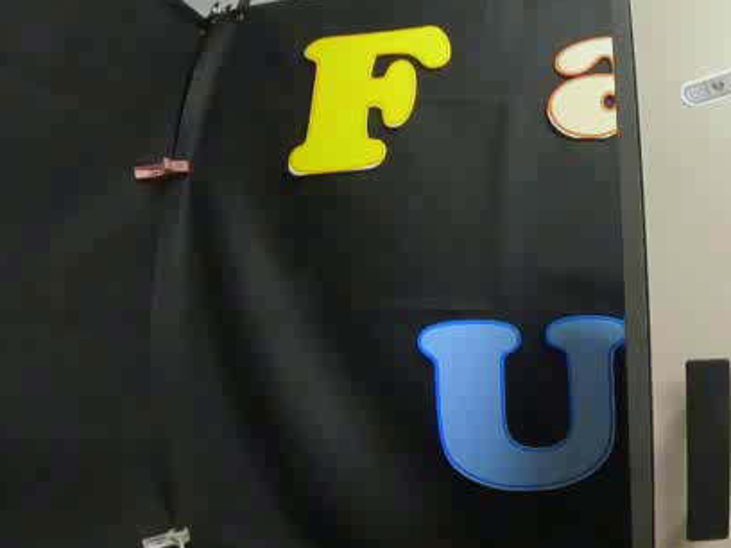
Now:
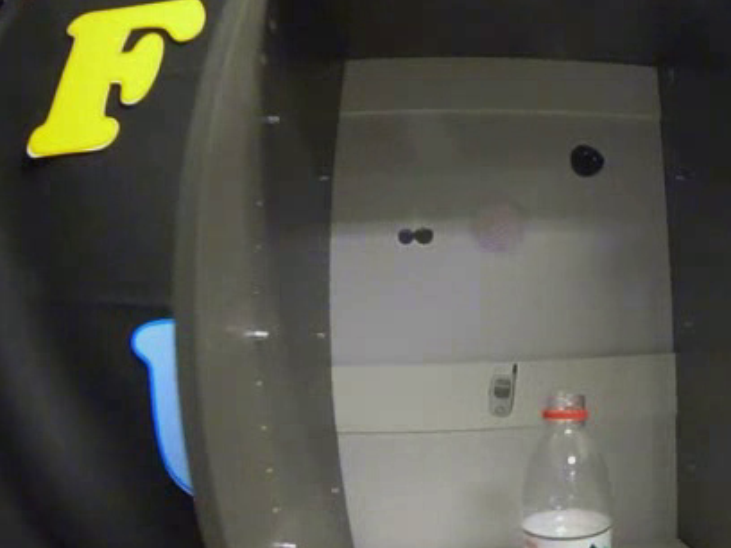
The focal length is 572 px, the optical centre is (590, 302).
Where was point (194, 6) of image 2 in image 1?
[437, 34]
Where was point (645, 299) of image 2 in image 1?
out of view
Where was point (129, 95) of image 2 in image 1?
[392, 118]
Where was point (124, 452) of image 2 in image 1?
[406, 436]
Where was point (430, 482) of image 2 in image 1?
hidden
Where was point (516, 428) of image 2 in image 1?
out of view
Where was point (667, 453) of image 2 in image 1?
out of view
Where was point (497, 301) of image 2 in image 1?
out of view
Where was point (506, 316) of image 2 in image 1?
out of view
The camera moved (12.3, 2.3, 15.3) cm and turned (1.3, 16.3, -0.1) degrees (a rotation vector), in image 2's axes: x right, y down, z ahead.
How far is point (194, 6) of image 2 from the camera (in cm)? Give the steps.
Same point in image 1: (437, 34)
Lens distortion: too large to triangulate
Depth by eye ≈ 62.8 cm
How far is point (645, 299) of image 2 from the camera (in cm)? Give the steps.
Same point in image 1: out of view, so can't triangulate
Depth by eye ≈ 61.2 cm
